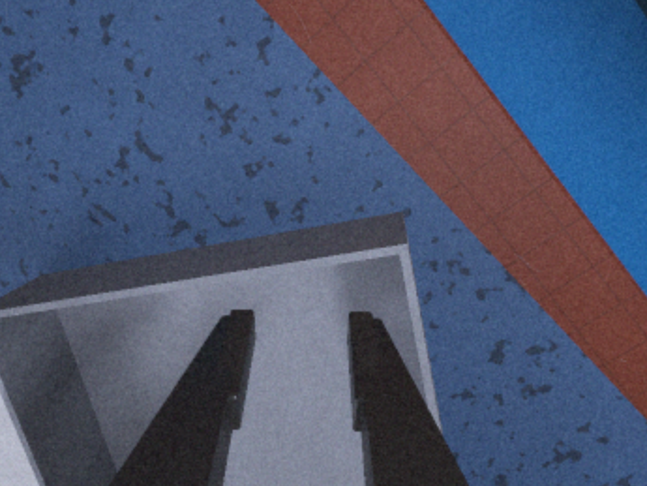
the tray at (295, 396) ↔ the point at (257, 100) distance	14.4 centimetres.
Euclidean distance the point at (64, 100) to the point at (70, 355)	12.9 centimetres.
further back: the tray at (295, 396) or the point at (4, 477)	The point at (4, 477).
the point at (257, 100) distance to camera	20.6 centimetres.
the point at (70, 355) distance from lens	25.3 centimetres.
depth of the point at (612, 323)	21.8 centimetres.
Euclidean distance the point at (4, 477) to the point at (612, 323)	33.7 centimetres.
